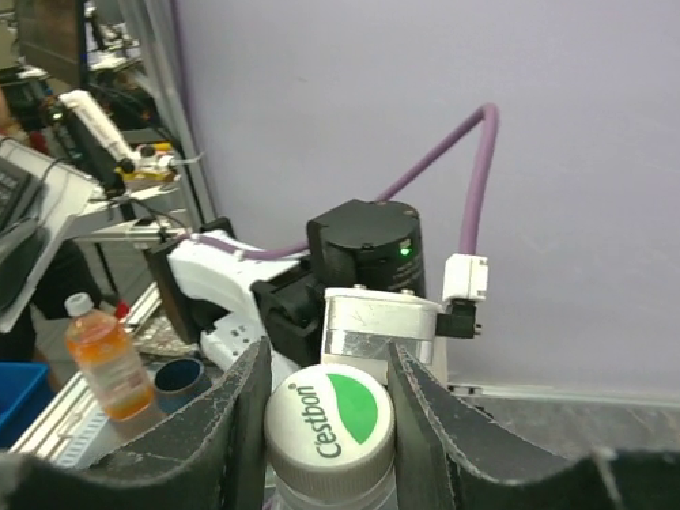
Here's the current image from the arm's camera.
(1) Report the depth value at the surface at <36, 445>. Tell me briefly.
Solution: I'd estimate 77.9 cm.
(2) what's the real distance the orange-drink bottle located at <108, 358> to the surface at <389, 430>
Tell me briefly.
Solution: Roughly 71.4 cm in a straight line.
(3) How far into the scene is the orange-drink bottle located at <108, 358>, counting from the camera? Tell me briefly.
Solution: Estimated at 73.9 cm.
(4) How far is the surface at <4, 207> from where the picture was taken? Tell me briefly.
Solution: Its depth is about 58.2 cm.
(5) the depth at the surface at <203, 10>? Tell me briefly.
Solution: Looks like 63.3 cm.
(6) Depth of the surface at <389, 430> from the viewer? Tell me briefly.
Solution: About 12.0 cm.
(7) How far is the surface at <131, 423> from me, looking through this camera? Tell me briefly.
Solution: The surface at <131, 423> sits about 78.9 cm away.
